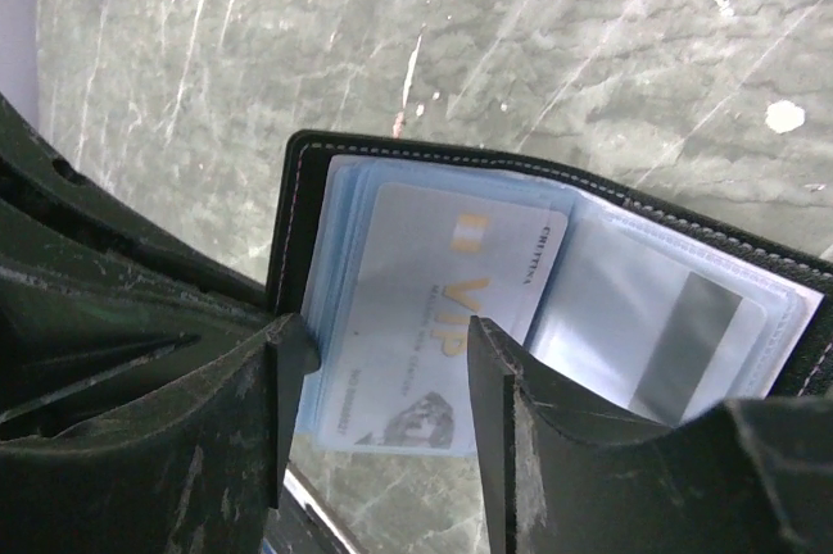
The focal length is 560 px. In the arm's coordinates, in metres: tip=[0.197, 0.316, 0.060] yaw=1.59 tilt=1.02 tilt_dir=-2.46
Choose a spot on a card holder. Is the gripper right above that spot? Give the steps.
Card holder: pixel (662, 266)
Where the gripper would land: (414, 322)
Offset right in the picture ≈ 0.055 m
Offset up in the picture ≈ 0.018 m
Picture right, in the arm's axes = (cos(yaw), sin(yaw)) = (cos(1.59), sin(1.59)) = (-0.019, 1.000)
Picture up, in the arm's axes = (-sin(yaw), cos(yaw)) = (-1.000, -0.019)
Move = offset right × picture right + offset up × picture up = 0.055 × (-0.019, 1.000) + 0.018 × (-1.000, -0.019) = (-0.019, 0.055) m
New position = tip + move = (0.197, 0.316) + (-0.019, 0.055) = (0.178, 0.371) m
Length of the move = √((-0.019)² + 0.055²) = 0.058 m
Lined up (within 0.02 m)? 0.058 ≥ 0.02, so no
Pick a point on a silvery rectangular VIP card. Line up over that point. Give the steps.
Silvery rectangular VIP card: pixel (458, 250)
Where the gripper would land: (414, 322)
Offset right in the picture ≈ 0.010 m
Offset up in the picture ≈ 0.021 m
Picture right, in the arm's axes = (cos(yaw), sin(yaw)) = (cos(1.59), sin(1.59)) = (-0.019, 1.000)
Picture up, in the arm's axes = (-sin(yaw), cos(yaw)) = (-1.000, -0.019)
Move = offset right × picture right + offset up × picture up = 0.010 × (-0.019, 1.000) + 0.021 × (-1.000, -0.019) = (-0.021, 0.010) m
New position = tip + move = (0.197, 0.316) + (-0.021, 0.010) = (0.176, 0.326) m
Length of the move = √((-0.021)² + 0.010²) = 0.023 m
Lined up to begin with (within 0.02 m)? 0.023 ≥ 0.02, so no
